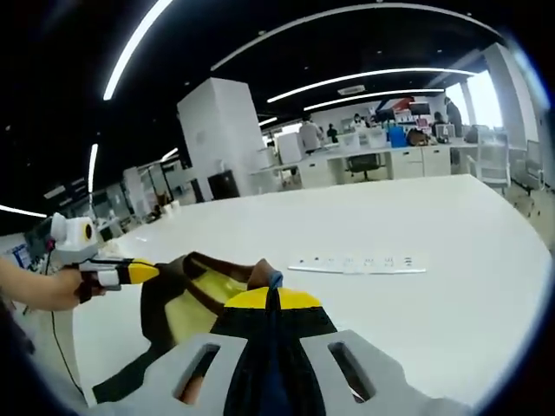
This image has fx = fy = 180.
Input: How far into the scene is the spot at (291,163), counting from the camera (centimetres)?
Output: The spot at (291,163) sits about 233 cm away.
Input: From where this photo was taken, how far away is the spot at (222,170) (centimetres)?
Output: 283 cm.
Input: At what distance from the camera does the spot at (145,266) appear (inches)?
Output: 8 in.
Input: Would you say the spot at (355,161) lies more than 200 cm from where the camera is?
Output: Yes
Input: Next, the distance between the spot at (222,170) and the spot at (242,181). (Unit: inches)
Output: Best guess: 15 in.
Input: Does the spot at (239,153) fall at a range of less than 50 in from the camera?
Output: No
